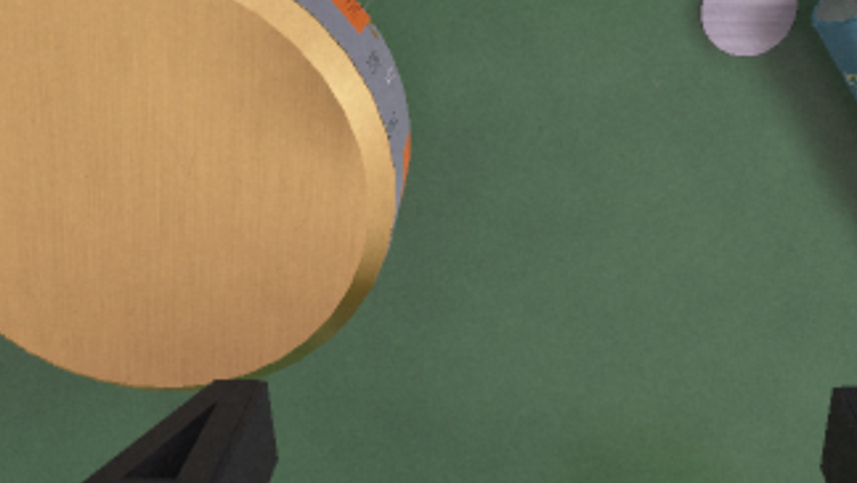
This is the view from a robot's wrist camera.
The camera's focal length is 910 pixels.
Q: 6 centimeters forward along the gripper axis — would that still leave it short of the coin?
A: yes
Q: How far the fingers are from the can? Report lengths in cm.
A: 8.5
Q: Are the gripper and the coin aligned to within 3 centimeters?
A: no
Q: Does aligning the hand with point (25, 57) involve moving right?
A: no
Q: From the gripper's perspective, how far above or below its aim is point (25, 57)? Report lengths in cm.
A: up 2.5
